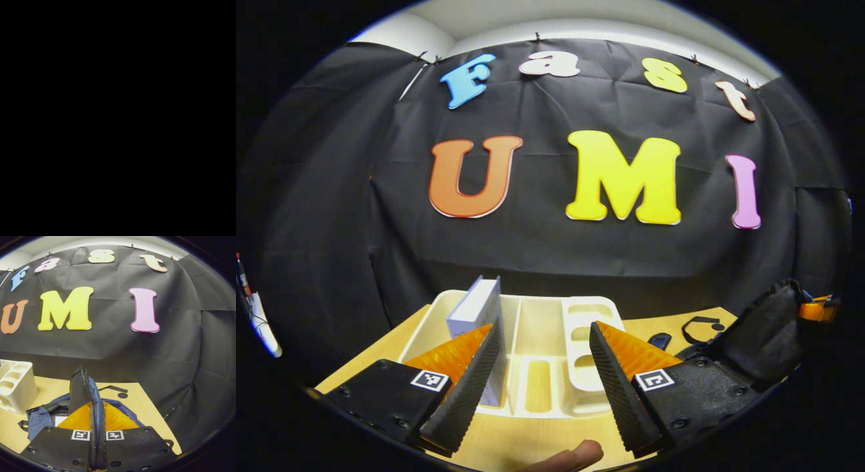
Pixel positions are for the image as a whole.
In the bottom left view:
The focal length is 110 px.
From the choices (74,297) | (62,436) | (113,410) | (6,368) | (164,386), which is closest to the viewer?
(62,436)

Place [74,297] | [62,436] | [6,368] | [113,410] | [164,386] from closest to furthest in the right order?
1. [62,436]
2. [113,410]
3. [6,368]
4. [74,297]
5. [164,386]

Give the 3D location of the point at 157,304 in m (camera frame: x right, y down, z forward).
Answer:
(0.233, -0.313, 0.522)

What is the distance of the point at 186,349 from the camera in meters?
0.590

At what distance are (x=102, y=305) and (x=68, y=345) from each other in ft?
1.048

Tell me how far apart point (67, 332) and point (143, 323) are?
0.412 meters

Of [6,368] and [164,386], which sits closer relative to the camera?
[6,368]

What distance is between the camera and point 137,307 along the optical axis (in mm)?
524

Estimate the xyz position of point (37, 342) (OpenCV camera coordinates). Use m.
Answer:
(-0.495, -0.101, 0.533)

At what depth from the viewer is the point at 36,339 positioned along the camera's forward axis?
0.531 meters

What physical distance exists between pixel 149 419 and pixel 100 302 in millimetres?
686

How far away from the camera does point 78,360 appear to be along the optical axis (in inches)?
22.57

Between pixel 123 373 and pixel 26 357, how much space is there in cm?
66.4

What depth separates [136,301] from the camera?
0.519 meters

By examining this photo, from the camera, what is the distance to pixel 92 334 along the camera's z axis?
55.9cm

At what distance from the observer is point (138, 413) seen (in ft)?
1.293

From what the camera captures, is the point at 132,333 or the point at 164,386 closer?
the point at 132,333

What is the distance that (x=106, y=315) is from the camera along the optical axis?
21.48 inches

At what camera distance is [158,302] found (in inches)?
20.48

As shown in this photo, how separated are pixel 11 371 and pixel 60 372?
1.089ft

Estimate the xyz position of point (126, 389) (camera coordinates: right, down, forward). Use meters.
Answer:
(0.060, 0.232, 0.608)

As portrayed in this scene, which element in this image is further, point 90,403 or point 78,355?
point 78,355

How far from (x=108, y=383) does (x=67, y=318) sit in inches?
20.15
